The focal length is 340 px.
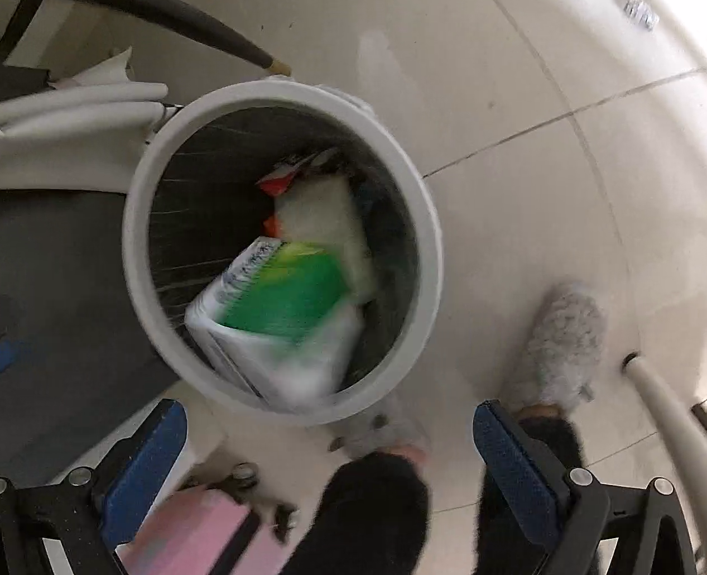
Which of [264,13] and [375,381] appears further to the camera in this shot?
[264,13]

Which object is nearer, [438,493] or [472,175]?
[472,175]

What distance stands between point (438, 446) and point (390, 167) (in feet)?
1.63

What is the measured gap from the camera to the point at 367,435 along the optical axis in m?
0.44

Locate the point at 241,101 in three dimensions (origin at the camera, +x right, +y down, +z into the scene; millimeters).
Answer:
(-67, -116, 184)

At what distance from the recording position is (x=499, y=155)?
0.38m

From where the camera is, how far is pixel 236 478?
2.001 ft

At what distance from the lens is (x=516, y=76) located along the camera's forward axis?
1.127 ft

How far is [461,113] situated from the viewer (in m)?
0.38

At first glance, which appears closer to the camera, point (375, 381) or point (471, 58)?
point (375, 381)

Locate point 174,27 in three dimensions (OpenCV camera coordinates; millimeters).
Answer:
(-144, -222, 198)

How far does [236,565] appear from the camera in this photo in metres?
0.44

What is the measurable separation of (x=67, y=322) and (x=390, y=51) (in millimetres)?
524

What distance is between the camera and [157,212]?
23.9cm

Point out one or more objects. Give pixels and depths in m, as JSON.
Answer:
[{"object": "round white trash bin", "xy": [139, 237], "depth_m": 0.231}, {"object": "pink case", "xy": [197, 550], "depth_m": 0.420}]

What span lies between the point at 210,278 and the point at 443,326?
308mm

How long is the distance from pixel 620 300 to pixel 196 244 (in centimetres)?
54.7

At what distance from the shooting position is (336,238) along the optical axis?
303 mm
